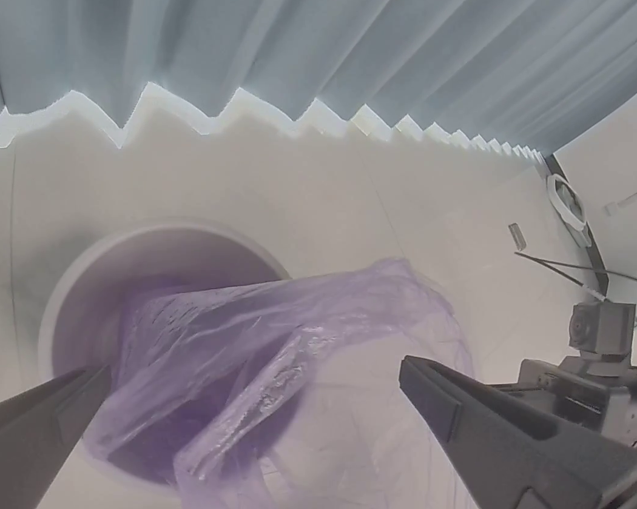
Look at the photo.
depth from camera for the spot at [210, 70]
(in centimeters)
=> 47.6 centimeters.
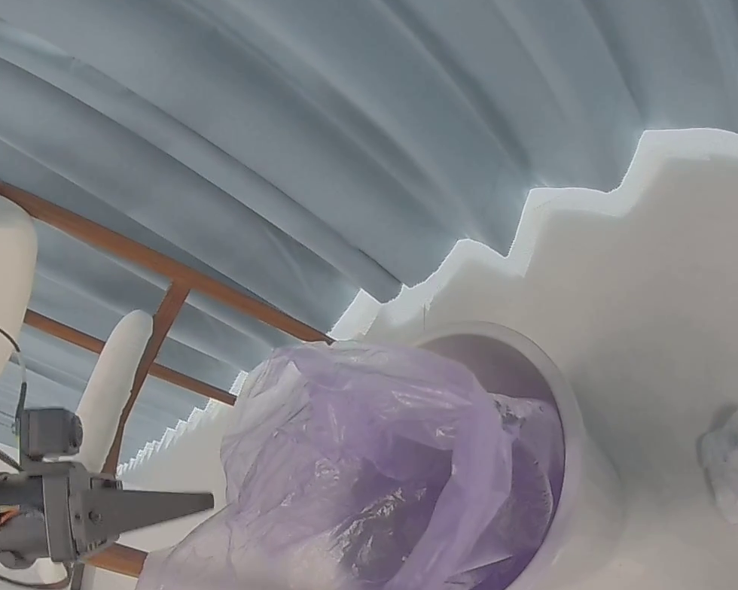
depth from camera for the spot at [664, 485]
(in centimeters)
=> 29.2 centimeters.
